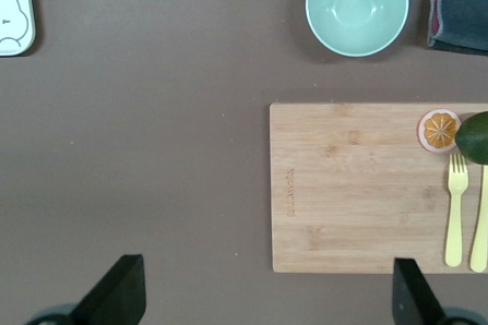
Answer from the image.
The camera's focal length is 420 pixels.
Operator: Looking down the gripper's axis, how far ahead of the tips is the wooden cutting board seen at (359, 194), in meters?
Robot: Around 0.397m
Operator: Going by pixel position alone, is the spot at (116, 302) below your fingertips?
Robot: Yes
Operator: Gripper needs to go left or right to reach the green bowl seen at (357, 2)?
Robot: Right
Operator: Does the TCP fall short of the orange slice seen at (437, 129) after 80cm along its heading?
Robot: No
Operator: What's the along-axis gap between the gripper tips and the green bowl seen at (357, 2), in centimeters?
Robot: Around 38.9cm
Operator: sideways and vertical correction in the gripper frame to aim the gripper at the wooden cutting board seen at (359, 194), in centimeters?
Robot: Right 9.4cm and down 9.5cm
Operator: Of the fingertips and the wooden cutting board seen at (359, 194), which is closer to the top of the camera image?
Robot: The wooden cutting board seen at (359, 194)
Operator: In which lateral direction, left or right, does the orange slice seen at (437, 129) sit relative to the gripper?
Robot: Right
